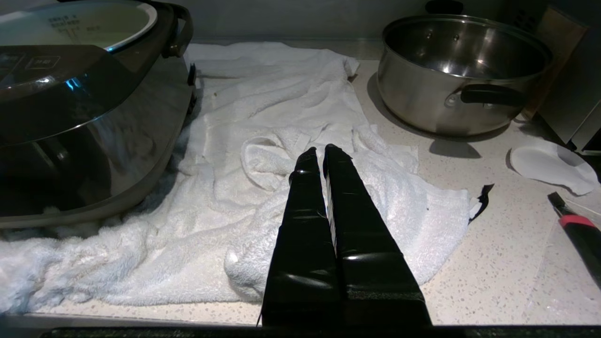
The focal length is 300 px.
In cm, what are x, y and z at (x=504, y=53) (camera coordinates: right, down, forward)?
(35.7, -20.9, 53.5)

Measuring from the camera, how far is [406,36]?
1.869 feet

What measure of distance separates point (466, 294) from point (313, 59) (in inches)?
19.85

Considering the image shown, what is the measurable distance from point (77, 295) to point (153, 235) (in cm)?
8.7

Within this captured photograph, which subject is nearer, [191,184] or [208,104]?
[191,184]

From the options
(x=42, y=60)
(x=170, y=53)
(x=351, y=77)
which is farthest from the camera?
(x=351, y=77)

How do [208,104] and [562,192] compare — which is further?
[208,104]

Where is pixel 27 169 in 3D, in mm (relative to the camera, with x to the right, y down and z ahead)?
(-239, -2, 264)

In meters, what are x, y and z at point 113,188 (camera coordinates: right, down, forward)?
(-0.197, 0.018, 0.316)

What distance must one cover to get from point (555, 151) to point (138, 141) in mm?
581

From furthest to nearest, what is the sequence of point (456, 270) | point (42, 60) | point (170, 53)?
point (170, 53), point (456, 270), point (42, 60)

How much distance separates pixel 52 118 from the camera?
0.244m

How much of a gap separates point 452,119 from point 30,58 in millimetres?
495

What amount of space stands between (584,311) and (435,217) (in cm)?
15.9

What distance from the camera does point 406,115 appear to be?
0.497 m

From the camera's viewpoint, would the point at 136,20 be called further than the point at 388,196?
Yes

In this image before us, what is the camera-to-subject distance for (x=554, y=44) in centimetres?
47.9

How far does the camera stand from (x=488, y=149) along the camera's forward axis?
1.544ft

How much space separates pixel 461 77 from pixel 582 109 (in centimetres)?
18.7

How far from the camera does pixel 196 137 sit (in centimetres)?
47.0

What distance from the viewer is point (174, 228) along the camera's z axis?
13.85 inches

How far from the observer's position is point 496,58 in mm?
547

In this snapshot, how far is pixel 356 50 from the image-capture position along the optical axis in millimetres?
691
